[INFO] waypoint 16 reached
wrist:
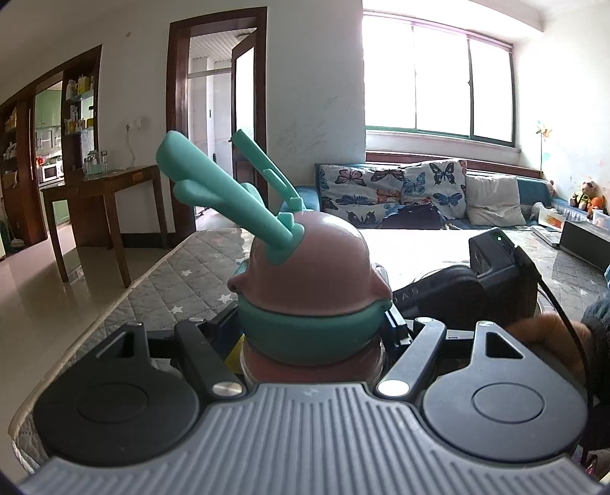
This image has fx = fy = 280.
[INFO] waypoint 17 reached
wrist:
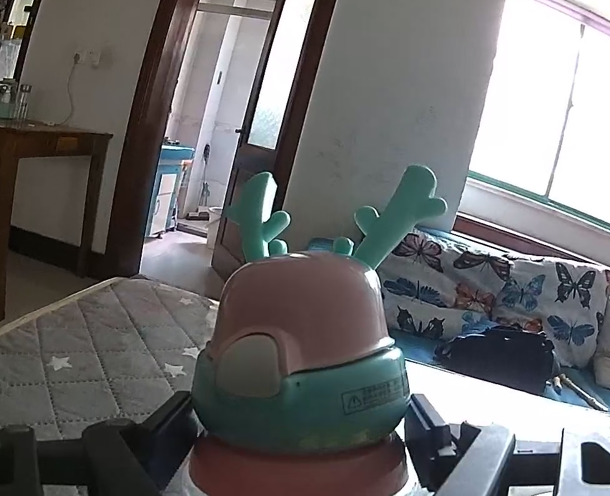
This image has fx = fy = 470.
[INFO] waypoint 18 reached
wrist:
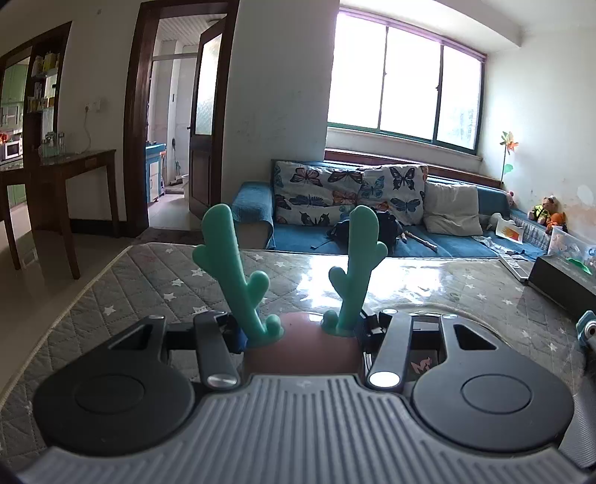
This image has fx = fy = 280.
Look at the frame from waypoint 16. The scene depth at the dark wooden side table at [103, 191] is 1.5 m.
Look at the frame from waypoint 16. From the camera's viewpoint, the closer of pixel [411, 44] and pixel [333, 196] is pixel [333, 196].
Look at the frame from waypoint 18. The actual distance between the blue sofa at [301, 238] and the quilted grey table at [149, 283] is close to 1.3 m.
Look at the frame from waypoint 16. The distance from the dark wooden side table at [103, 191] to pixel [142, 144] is 0.9 m.
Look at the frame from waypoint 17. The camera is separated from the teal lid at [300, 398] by 0.1 m.
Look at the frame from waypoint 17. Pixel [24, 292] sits 2.0 m from the camera.
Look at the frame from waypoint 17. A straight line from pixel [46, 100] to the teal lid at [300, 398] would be 2.8 m long.
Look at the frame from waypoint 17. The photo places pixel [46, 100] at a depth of 2.3 m.
